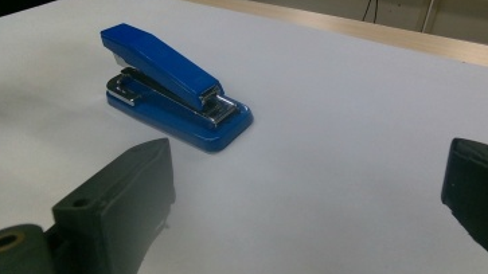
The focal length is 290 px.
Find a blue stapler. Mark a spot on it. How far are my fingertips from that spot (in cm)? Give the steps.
Where the fingertips would meet: pixel (303, 146), depth ≈ 11.2 cm
Blue stapler: pixel (163, 90), depth ≈ 22.6 cm
Ahead = object depth - fingertip depth = 22.6 - 11.2 = 11.4 cm
Right of the fingertips ≈ -9.9 cm
Down from the fingertips ≈ -3.7 cm
Total distance = sqrt(ahead^2 + right^2 + down^2) = sqrt(11.4^2 + (-9.9)^2 + (-3.7)^2) = 15.5 cm
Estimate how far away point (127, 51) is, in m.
0.22
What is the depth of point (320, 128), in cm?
22.3
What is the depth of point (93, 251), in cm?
5.9
